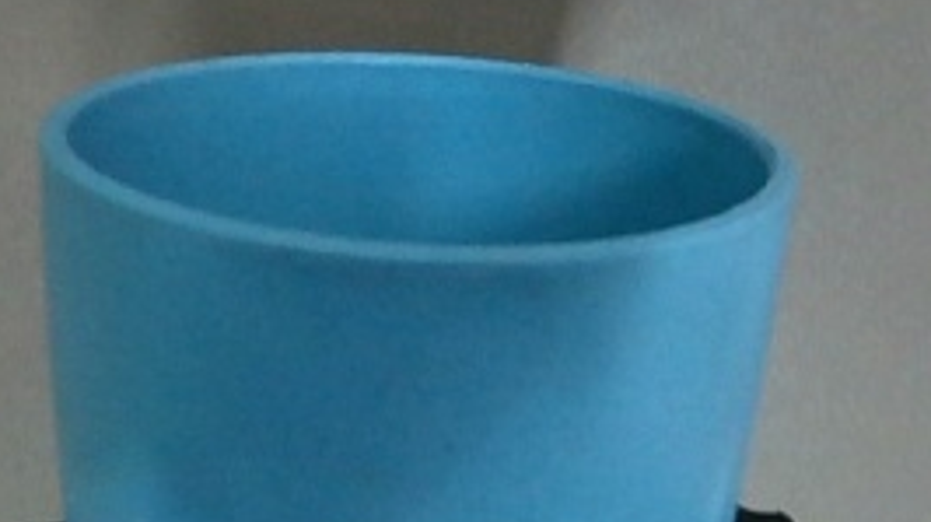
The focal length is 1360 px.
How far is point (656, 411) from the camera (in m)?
0.130
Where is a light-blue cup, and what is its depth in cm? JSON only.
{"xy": [411, 327], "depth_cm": 11.6}
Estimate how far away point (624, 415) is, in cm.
12.7
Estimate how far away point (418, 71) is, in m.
0.184
